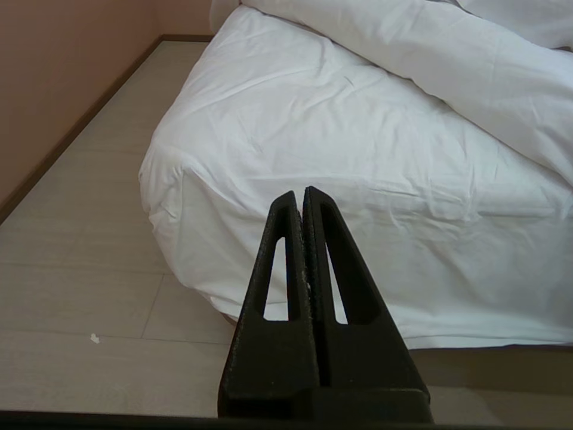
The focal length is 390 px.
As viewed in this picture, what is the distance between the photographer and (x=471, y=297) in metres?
0.543

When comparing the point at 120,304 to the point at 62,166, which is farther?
the point at 62,166

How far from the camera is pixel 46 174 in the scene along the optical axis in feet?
4.335

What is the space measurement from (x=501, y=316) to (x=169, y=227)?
48.1cm

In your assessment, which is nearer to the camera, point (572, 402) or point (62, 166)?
point (572, 402)

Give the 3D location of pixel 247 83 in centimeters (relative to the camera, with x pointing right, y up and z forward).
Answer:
(-5.9, 19.4, 57.5)

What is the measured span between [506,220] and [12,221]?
1.288 m

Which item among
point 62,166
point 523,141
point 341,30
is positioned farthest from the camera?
point 62,166

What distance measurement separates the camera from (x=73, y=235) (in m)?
1.105

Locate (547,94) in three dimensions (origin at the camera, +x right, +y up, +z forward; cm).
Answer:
(28.4, 13.2, 43.6)

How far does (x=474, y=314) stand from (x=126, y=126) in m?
1.464

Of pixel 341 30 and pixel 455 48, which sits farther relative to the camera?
pixel 341 30

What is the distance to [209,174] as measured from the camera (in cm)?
46.8

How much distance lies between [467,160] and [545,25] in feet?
0.648

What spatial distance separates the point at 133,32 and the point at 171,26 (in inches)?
17.87

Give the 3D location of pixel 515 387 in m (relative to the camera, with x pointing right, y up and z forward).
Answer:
(0.476, -0.360, 0.820)

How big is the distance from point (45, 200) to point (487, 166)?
1264 mm

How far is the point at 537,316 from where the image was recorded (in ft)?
1.821

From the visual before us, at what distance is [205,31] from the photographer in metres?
2.443

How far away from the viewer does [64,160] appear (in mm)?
1385

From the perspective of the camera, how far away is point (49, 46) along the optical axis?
1344mm

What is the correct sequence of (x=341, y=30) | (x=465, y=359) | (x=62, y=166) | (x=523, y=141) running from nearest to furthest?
(x=523, y=141)
(x=341, y=30)
(x=465, y=359)
(x=62, y=166)

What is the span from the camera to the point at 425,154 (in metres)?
0.470
